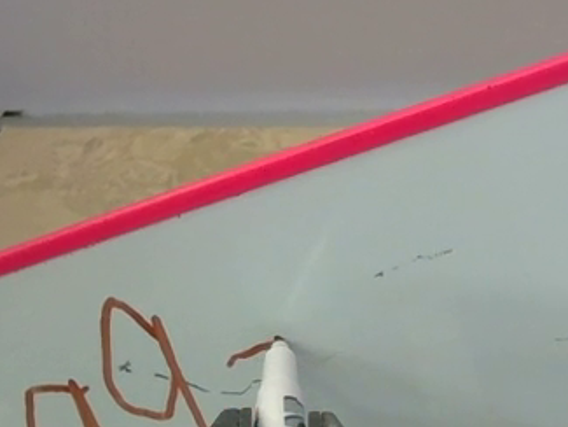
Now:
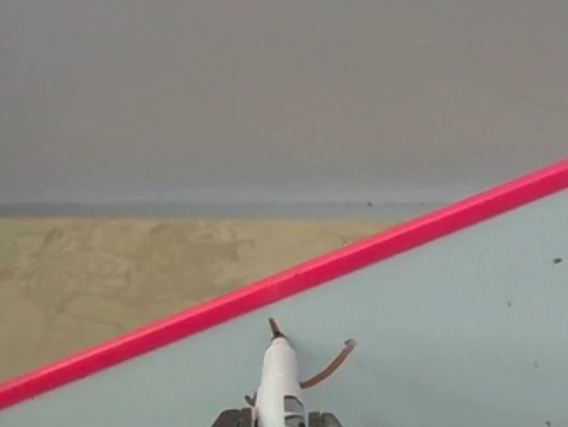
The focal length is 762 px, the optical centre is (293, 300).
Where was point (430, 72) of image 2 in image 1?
out of view
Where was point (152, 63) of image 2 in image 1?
out of view
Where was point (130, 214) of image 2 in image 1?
[171, 122]
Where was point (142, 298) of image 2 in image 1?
hidden
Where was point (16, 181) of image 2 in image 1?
[55, 89]
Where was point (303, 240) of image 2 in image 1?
hidden
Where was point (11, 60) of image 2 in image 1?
out of view
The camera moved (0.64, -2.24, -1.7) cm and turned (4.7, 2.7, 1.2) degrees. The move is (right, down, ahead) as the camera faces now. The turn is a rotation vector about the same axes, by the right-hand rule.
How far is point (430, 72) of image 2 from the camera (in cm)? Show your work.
Same point in image 1: out of view, so can't triangulate
Depth by eye ≈ 53.3 cm
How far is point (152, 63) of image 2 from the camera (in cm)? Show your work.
Same point in image 1: out of view, so can't triangulate
Depth by eye ≈ 61.7 cm
